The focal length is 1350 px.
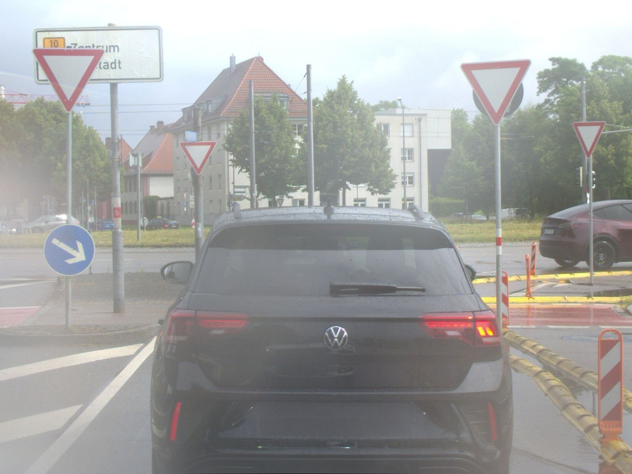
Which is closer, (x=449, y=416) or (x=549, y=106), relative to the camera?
(x=449, y=416)

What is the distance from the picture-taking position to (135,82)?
64.4 feet

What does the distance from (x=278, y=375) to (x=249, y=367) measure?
0.44ft

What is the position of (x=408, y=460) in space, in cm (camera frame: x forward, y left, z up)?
(600, -41, -98)

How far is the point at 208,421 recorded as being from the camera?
19.9 ft

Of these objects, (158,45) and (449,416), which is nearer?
(449,416)

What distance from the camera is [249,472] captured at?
6.06 m

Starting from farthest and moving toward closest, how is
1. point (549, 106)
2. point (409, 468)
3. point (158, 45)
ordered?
point (158, 45), point (549, 106), point (409, 468)

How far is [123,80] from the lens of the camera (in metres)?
19.6

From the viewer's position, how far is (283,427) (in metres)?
5.82

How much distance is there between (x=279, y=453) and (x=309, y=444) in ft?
0.48

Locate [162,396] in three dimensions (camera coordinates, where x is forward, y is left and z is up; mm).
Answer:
(6101, 693, -717)

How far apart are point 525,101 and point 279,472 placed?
10.3 meters

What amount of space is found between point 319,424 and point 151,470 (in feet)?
2.54

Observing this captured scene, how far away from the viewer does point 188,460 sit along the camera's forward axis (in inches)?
237

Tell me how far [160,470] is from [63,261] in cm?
957

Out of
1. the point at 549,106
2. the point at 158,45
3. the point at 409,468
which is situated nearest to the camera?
the point at 409,468

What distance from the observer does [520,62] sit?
15.8m

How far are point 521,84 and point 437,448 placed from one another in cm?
995

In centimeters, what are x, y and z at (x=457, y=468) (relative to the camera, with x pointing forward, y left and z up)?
(606, -63, -103)

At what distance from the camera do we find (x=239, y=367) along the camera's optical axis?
20.1 ft

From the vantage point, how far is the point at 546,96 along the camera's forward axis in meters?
15.5

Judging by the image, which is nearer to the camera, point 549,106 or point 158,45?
point 549,106
